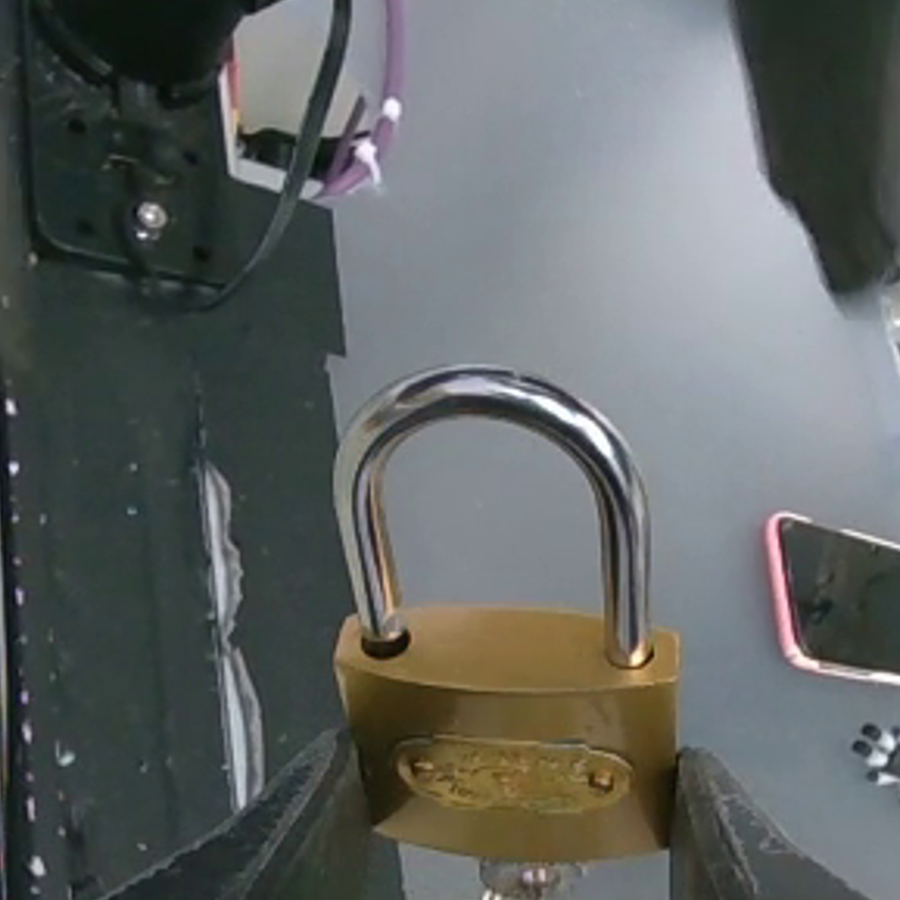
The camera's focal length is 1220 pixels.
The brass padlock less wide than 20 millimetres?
no
